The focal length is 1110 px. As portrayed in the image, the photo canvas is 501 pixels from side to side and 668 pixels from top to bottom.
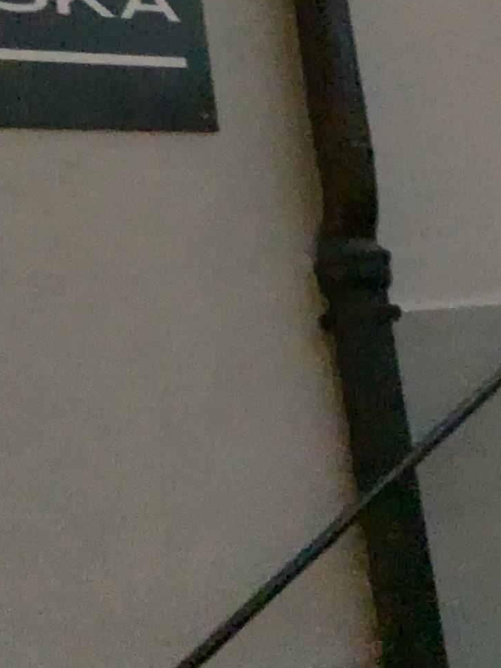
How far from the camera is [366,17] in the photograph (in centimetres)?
211

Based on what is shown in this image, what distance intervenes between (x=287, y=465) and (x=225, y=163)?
1.73 feet

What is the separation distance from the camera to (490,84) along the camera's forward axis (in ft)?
7.24

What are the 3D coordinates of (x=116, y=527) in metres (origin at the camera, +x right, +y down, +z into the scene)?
(-0.20, 0.29, 1.74)

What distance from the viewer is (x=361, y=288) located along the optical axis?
1.94 meters

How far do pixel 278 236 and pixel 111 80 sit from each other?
39cm

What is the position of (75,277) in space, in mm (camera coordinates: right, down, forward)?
(-278, -90, 1776)

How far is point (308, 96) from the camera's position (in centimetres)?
198

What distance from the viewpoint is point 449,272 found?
207 centimetres

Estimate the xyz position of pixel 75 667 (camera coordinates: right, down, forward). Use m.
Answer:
(-0.25, 0.48, 1.68)

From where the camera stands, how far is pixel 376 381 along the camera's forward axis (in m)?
1.87

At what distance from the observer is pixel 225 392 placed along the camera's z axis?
185 centimetres

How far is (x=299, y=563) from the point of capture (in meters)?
1.84

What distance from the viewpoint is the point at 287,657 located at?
5.98 feet
